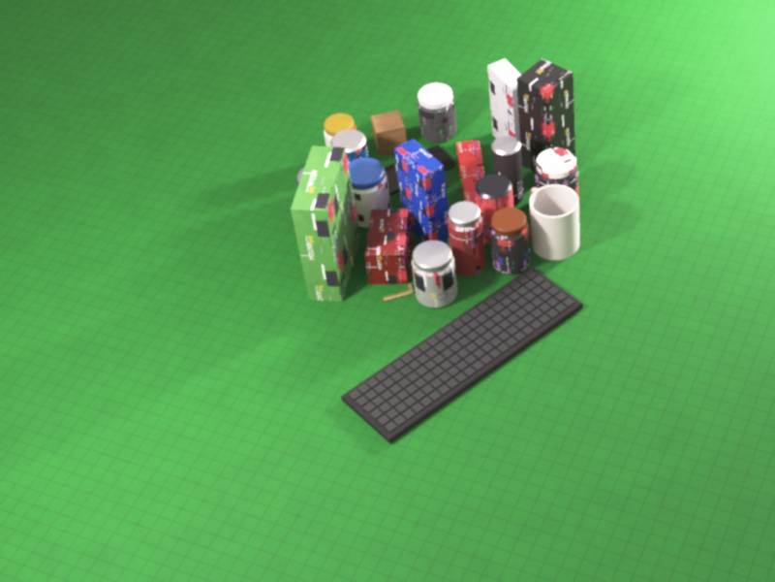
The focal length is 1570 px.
How far is the box at pixel [325, 223] from the jar at pixel [437, 113] in m? Format: JSON
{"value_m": 0.47}

Along the viewing direction, how far away is the jar at pixel [437, 113] in m? Format: JSON
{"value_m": 3.01}

Depth reading at point [725, 246] in m? Format: JSON
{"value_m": 2.79}

Judge whether the box at pixel [325, 223] lies more than 2 m away from the camera. Format: JSON
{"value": true}

Of point [303, 139] and point [759, 315], which one is farther from the camera? Format: JSON
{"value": "point [303, 139]"}

Calculate the distance from point [303, 139] to point [463, 356]. I need it in m. Format: JSON
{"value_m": 0.70}

Guess how far point [420, 188] is from the lens. I need it in m. Format: JSON
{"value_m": 2.77}

